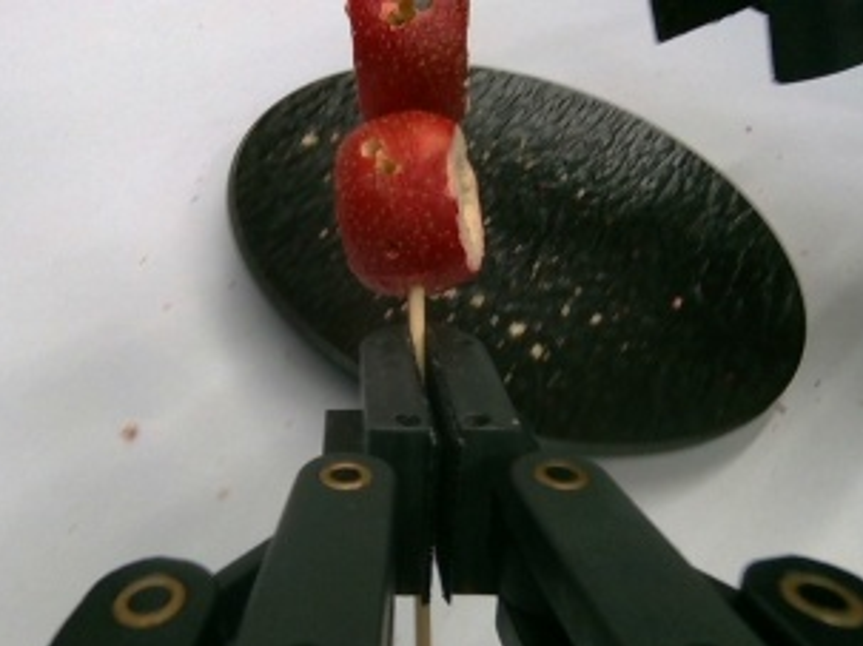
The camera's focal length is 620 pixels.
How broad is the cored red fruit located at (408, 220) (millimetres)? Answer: 20 mm
